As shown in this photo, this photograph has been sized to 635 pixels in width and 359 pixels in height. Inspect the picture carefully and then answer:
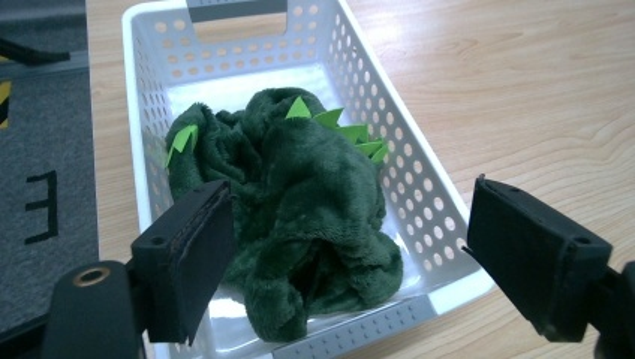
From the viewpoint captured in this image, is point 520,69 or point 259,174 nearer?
point 259,174

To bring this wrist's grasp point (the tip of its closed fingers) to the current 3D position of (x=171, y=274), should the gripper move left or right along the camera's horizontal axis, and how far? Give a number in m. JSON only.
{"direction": "left", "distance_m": 0.039}

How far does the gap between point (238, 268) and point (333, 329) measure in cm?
6.6

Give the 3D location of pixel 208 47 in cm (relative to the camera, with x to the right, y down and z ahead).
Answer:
(-9.2, -11.3, 27.6)

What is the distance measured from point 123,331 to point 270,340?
135 millimetres

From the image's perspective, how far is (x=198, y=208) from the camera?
7.8 centimetres

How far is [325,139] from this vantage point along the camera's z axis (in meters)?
0.191

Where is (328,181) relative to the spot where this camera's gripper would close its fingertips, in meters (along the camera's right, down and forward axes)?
(-0.004, -0.005, 0.057)

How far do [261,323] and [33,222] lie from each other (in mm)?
920

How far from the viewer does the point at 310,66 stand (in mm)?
324

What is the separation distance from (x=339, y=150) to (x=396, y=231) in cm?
10.2

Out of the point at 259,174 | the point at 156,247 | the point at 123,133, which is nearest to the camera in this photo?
the point at 156,247

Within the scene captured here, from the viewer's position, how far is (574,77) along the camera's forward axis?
37.1 centimetres

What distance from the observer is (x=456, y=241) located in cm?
19.5

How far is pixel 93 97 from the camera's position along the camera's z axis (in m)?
0.285

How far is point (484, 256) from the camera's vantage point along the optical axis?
0.298ft

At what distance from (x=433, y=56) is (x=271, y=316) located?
0.325 m

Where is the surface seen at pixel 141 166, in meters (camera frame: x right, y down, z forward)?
(-0.096, -0.007, 0.178)

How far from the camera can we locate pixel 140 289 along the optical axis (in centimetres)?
6.4

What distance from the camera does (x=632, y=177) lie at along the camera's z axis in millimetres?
309

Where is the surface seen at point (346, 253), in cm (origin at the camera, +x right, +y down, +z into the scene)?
(1.7, 4.2, 18.1)

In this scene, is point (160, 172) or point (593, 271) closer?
point (593, 271)

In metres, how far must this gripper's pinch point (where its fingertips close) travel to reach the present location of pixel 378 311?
0.076

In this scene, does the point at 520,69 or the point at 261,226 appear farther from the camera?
the point at 520,69

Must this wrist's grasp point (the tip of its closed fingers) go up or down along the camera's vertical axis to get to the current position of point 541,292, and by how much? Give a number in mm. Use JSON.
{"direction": "down", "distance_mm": 19}

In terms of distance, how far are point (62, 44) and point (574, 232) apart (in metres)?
1.412

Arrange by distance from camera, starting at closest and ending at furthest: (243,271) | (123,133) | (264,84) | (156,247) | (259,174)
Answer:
1. (156,247)
2. (243,271)
3. (259,174)
4. (123,133)
5. (264,84)
